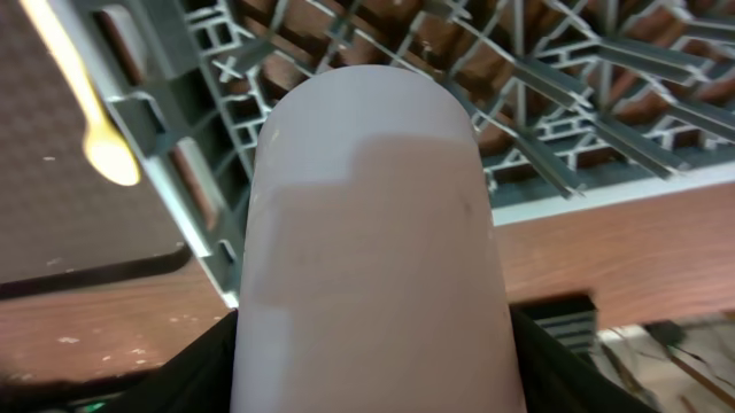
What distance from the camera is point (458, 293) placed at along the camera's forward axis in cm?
7.2

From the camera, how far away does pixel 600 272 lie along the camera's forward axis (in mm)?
357

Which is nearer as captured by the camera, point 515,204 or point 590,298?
point 515,204

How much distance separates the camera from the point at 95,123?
26.9 centimetres

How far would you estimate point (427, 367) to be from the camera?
64mm

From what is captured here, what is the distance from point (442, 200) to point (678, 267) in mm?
400

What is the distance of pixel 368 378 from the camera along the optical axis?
6.2cm

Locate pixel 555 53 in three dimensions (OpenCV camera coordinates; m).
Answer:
(0.122, -0.096, 0.236)

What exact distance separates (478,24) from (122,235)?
33.1 cm

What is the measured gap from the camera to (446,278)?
0.07m

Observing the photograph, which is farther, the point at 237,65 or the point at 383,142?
the point at 237,65

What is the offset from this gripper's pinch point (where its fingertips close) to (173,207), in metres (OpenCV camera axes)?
(-0.102, -0.034, 0.104)

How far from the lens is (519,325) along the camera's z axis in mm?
82

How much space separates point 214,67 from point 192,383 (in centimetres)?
23.5

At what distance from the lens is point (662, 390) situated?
1.92 m

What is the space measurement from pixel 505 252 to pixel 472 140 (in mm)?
273

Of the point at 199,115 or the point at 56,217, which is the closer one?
the point at 199,115

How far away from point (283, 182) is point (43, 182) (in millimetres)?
326

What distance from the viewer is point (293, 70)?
0.26 metres

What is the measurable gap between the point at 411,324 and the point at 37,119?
0.33 m

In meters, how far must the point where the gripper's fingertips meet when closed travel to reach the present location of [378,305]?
0.03

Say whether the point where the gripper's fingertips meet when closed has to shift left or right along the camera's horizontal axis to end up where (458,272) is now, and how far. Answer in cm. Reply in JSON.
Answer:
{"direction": "right", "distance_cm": 1.9}

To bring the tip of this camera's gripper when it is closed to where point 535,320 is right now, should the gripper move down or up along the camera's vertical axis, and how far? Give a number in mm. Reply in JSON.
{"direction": "down", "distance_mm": 80}

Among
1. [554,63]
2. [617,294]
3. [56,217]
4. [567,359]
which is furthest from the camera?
[617,294]

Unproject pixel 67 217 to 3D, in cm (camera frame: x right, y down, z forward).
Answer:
(-25.5, 1.1, 31.6)

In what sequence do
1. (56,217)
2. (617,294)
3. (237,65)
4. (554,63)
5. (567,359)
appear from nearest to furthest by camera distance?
1. (567,359)
2. (237,65)
3. (554,63)
4. (56,217)
5. (617,294)

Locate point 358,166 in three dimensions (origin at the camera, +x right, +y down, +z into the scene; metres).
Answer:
(-0.001, -0.008, 0.077)
